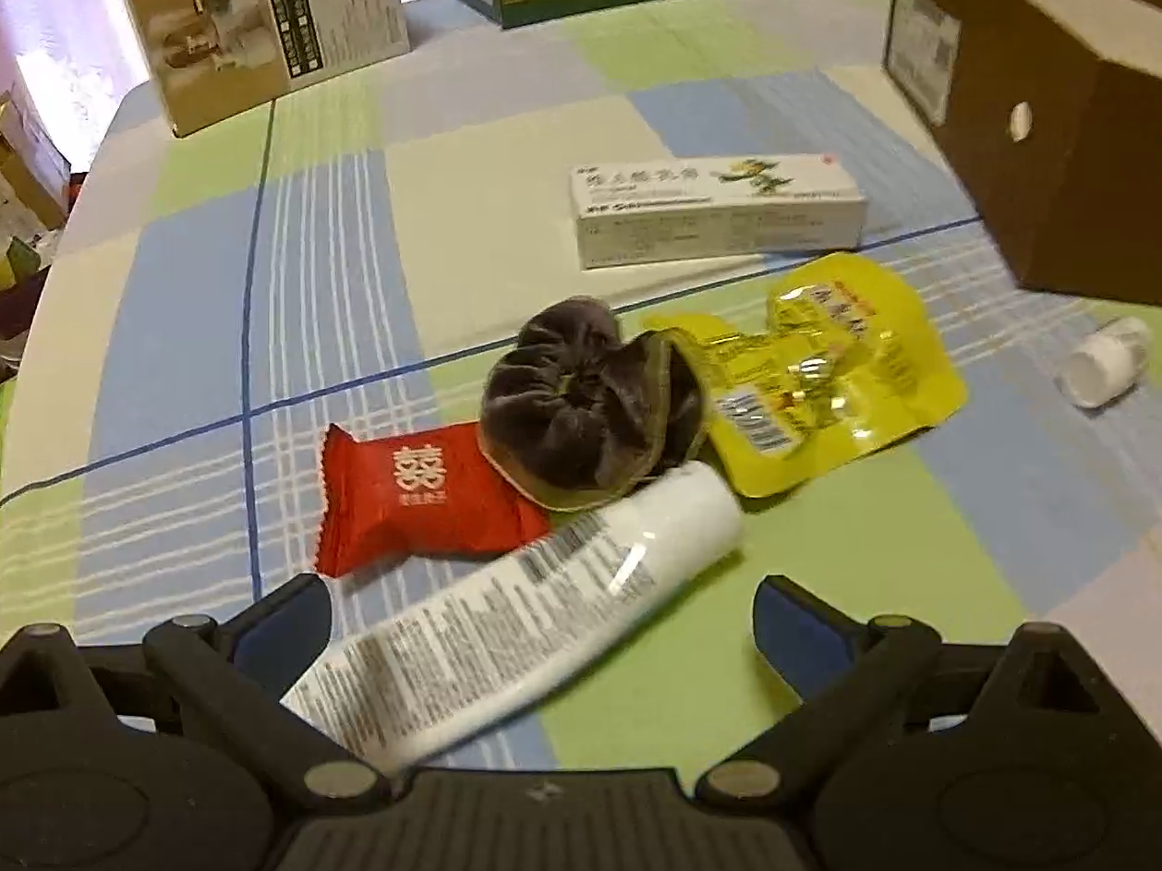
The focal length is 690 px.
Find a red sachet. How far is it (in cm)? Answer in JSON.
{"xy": [421, 491], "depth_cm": 19.3}
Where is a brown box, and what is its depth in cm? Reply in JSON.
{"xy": [1098, 204], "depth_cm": 21.4}
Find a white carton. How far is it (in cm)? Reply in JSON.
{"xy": [678, 209], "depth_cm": 26.2}
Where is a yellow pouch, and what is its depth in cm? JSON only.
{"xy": [847, 371], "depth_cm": 22.1}
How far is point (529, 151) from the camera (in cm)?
34.5
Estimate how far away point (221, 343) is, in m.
0.271
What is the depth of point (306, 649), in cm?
12.9
